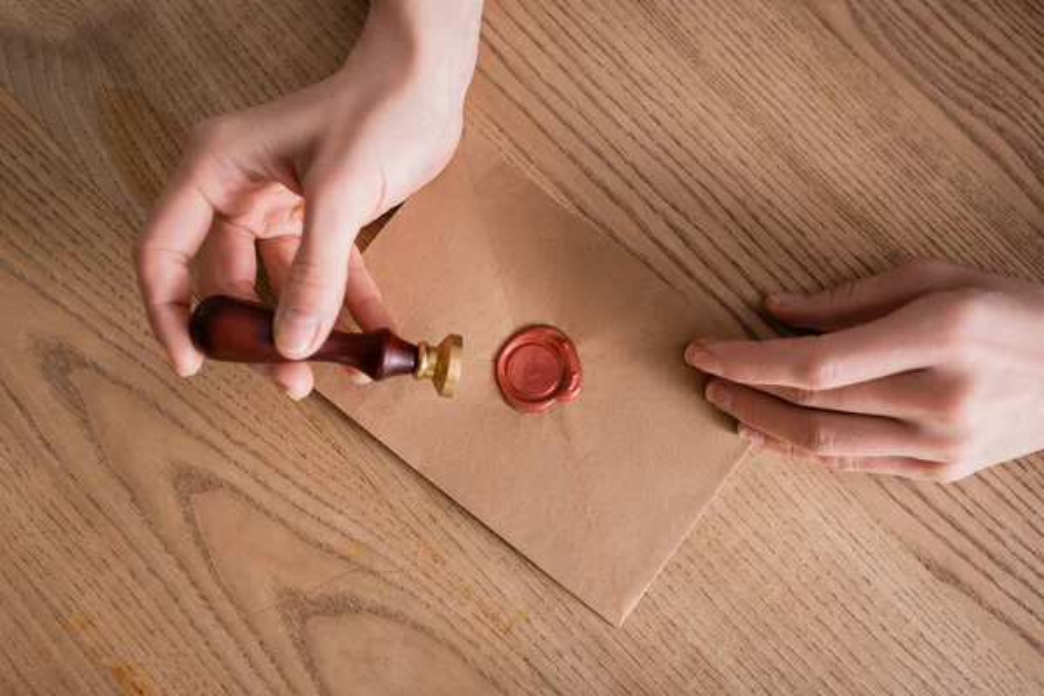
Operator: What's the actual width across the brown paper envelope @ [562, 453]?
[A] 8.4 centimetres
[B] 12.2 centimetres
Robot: B
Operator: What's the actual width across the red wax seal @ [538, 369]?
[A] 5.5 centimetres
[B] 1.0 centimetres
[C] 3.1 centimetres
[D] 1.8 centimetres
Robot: C
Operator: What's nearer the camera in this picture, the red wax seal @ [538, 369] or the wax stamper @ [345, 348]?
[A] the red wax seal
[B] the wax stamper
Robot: B
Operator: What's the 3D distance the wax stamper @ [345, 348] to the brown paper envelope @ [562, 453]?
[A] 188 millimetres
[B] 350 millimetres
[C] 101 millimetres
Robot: C
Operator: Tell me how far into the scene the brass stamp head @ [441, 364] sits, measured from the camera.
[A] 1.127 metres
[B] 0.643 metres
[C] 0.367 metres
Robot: C
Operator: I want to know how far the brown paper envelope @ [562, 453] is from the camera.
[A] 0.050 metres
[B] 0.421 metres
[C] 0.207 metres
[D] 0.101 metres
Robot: B
